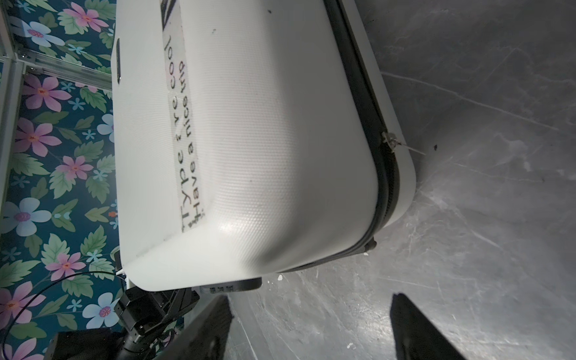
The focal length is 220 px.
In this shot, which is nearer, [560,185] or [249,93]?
[249,93]

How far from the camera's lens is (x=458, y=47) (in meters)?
0.203

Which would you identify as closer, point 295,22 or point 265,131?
point 265,131

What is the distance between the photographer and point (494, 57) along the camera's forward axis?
0.595ft

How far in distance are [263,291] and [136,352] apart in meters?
0.193

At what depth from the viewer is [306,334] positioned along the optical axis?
0.332 m

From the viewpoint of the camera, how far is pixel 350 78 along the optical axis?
0.133 metres

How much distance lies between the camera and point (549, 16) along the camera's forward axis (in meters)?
0.156

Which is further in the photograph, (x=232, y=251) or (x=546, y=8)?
(x=546, y=8)

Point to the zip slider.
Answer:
(390, 141)

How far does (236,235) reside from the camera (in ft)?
0.300

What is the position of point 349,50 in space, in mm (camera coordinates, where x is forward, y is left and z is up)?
(142, -41, 81)

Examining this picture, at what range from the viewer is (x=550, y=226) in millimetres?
151

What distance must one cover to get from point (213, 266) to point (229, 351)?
0.500 m

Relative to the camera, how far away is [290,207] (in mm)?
87

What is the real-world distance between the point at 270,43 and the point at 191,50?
46 mm

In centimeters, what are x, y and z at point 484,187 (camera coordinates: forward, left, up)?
(18.3, -17.7, -0.6)

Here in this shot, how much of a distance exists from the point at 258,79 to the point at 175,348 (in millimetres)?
92
